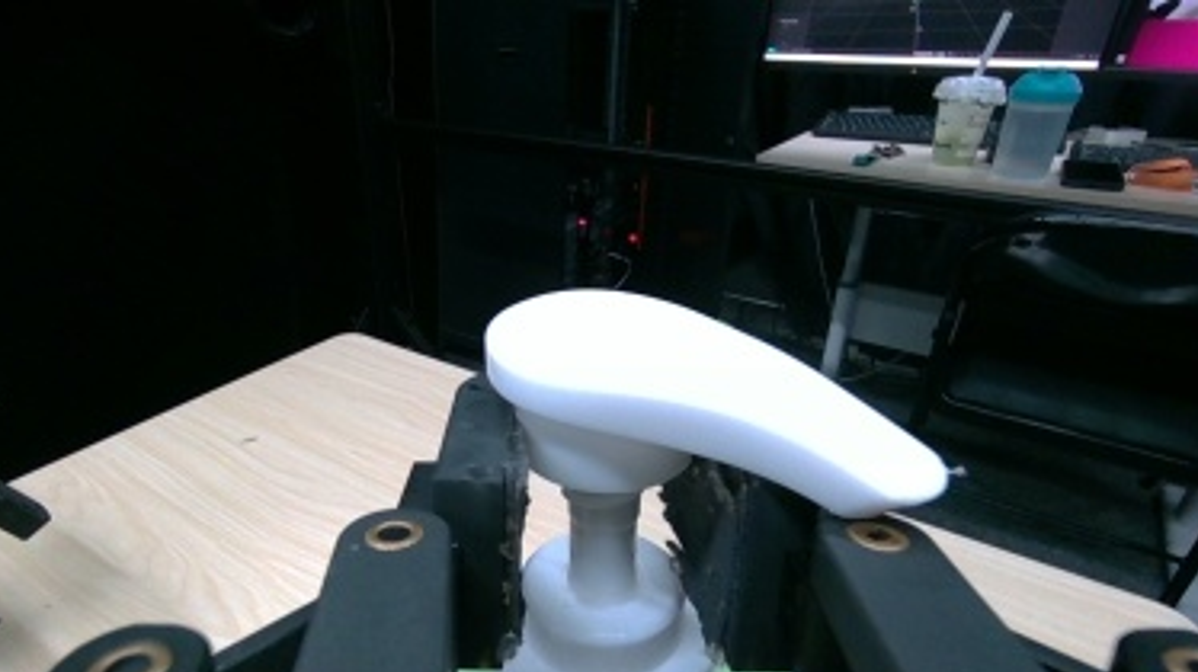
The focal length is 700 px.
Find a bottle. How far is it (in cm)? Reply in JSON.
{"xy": [1045, 91], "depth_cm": 101.9}
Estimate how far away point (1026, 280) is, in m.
1.046
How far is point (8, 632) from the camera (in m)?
0.438
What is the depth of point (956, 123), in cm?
114.6
